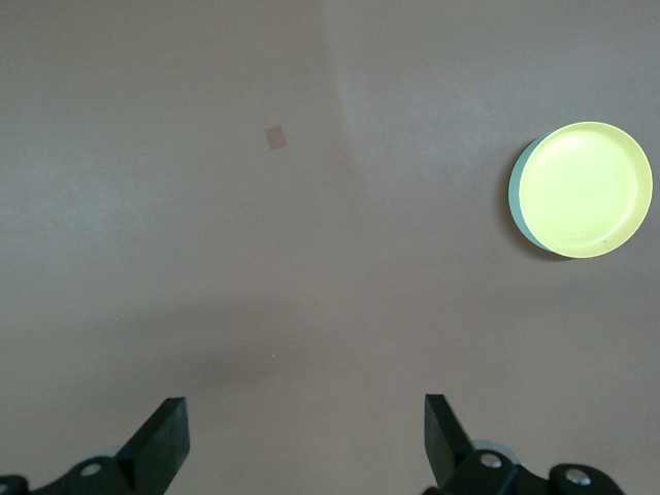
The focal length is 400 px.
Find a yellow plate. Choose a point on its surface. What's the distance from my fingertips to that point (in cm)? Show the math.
Where the fingertips would meet: at (308, 403), depth: about 16.4 cm
Yellow plate: at (585, 190), depth: about 56.6 cm
Forward = object depth - fingertip depth = 56.6 - 16.4 = 40.2 cm
Right of the fingertips: about 37.0 cm
Down from the fingertips: about -15.0 cm
Straight-line distance = sqrt(forward^2 + right^2 + down^2) = sqrt(40.2^2 + 37.0^2 + (-15.0)^2) = 56.7 cm
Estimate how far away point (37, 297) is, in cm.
57.9
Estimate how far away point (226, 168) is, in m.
0.564
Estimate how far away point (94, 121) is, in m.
0.554
